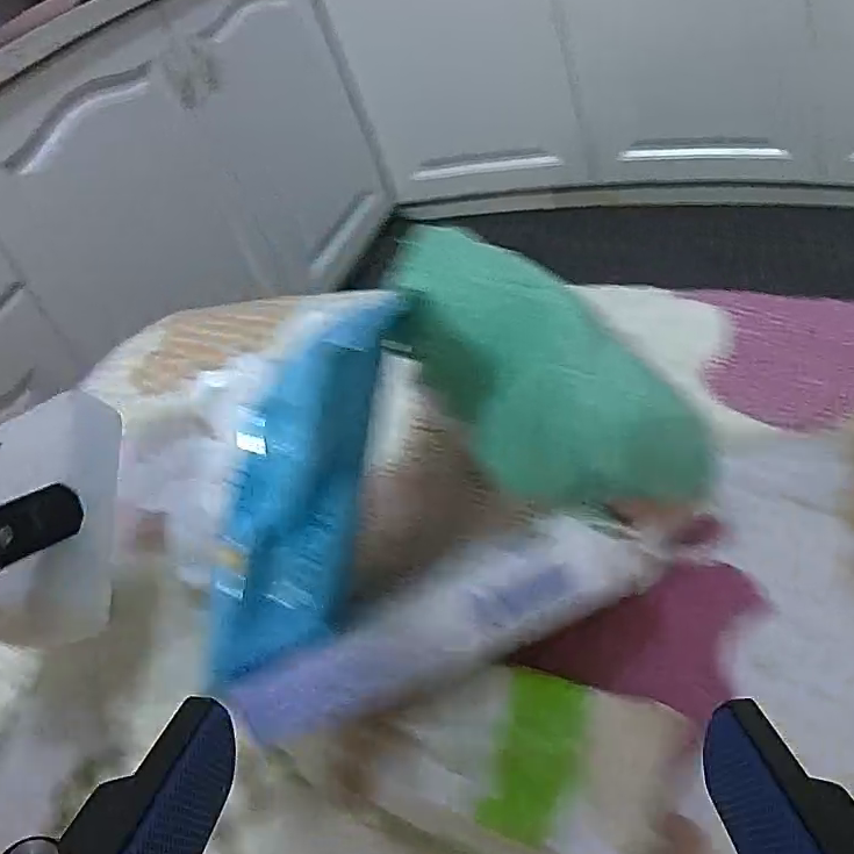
Prompt: Imagine someone sliding the blue snack bag located at (287,543) over to the green plush cloth located at (571,417). Right or left, in the image?
Response: right

Prompt: With the gripper camera view in mind, would the green plush cloth located at (571,417) be narrower than 100 mm?
Response: yes

Prompt: I need to know whether the blue snack bag located at (287,543) is too wide for fingers that open to 20 mm. Is it?
Response: yes

